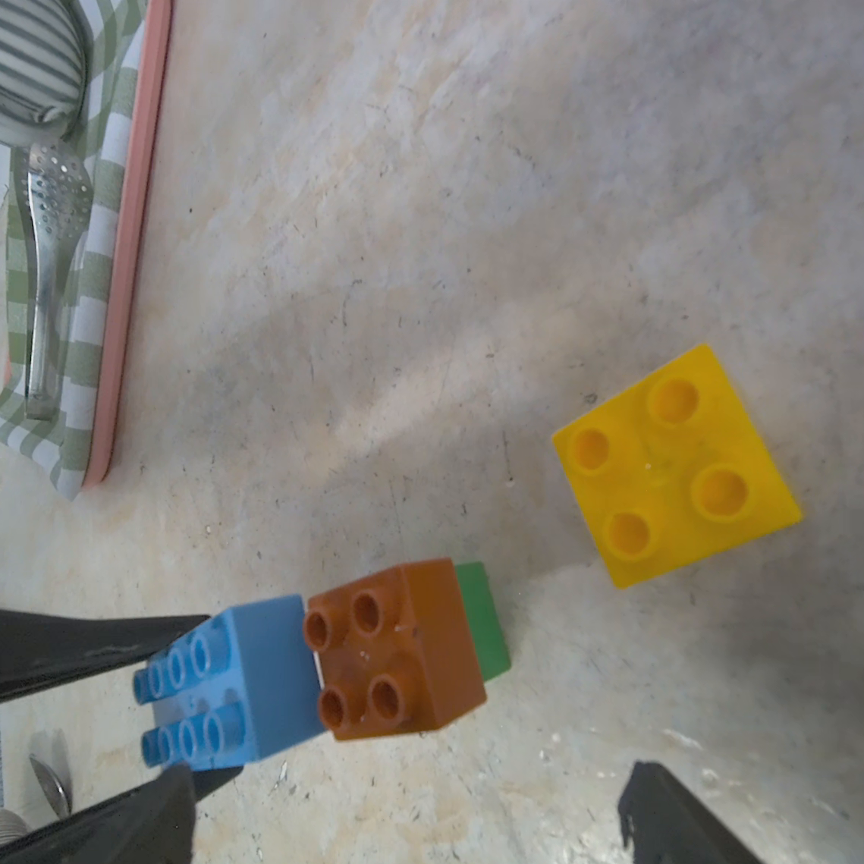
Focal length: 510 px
Measured from the fingertips, the yellow brick at <681, 491> is 2.6 in away.
In the pointing direction, the distance still to close between the jaws and the orange-brown brick at <388, 633> is 0.7 in.
Projected onto the approach axis, the distance from the fingertips to the green brick at <494, 661> comes to 1.8 in.
Aligning the claw with the orange-brown brick at <388, 633> in the gripper frame takes 0.3 in to the left and 0.6 in up.
Lining my fingers up with the green brick at <494, 661> takes a sideways move of 0.8 in to the right.
